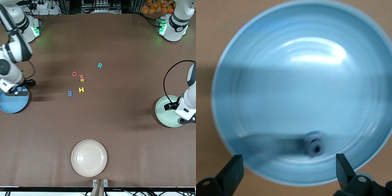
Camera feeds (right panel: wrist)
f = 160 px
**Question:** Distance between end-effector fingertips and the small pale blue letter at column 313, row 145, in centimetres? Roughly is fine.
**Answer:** About 4 cm.

